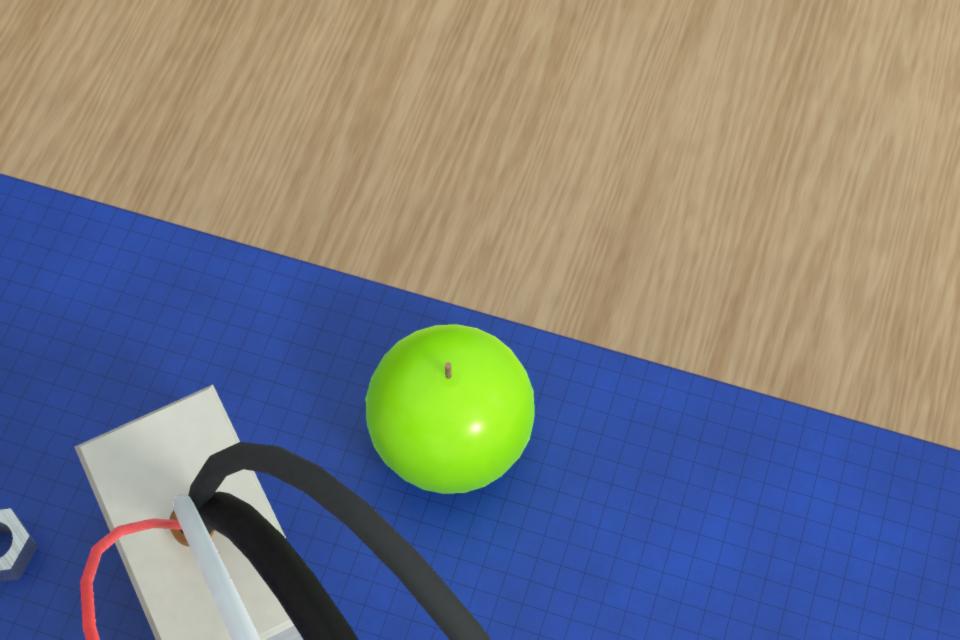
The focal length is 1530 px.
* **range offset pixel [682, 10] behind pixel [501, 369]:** 41in
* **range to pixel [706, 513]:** 25in
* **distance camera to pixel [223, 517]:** 20in
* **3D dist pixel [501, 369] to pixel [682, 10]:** 44in
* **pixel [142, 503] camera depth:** 22in
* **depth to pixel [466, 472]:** 23in
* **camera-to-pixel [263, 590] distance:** 22in
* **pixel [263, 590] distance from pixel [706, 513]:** 8in
